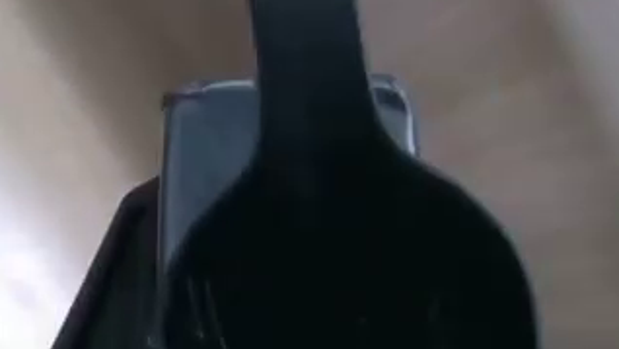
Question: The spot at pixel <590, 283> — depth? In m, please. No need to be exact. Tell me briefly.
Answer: About 0.49 m from the camera.

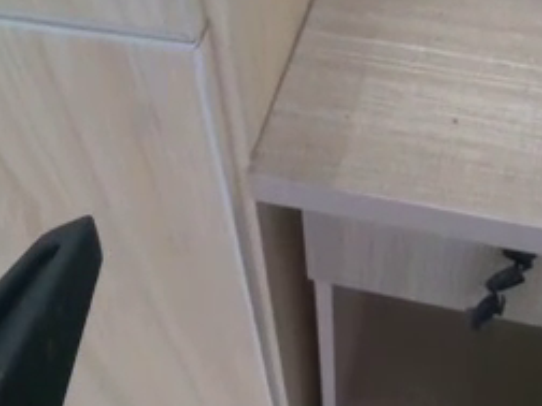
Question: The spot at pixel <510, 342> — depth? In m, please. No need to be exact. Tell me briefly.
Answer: About 0.98 m from the camera.

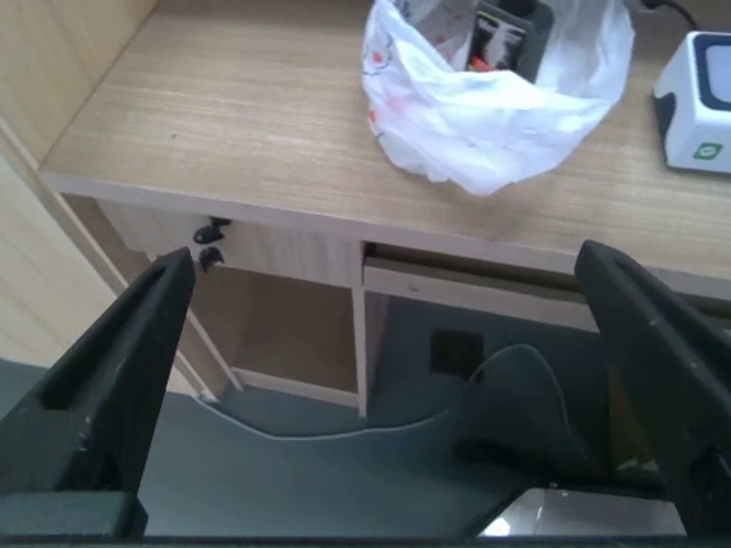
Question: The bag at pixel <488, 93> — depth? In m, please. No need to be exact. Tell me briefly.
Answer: About 0.34 m from the camera.

